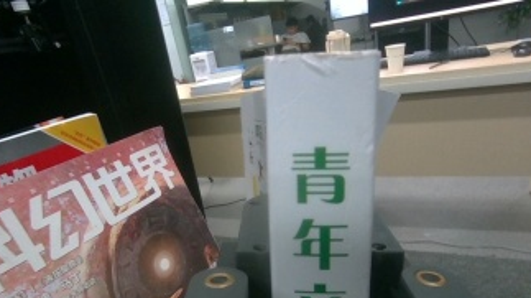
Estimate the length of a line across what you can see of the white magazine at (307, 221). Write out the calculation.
Actual size ≈ 1.9 cm
Opposite edges: (270, 220), (372, 224)
Size in pixels = √((372 - 270)² + (224 - 220)²) = 102 px
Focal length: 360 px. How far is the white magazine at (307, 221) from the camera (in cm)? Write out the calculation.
Distance from the camera = focal length · actual size / size in pixels = 360 · 1.9 / 102 = 6.7 cm
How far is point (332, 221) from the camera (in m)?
0.067
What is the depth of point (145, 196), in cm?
28.5
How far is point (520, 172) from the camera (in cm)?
133.0
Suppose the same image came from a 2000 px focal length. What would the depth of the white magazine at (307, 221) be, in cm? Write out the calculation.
Distance from the camera = focal length · actual size / size in pixels = 2000 · 1.9 / 102 = 37.3 cm
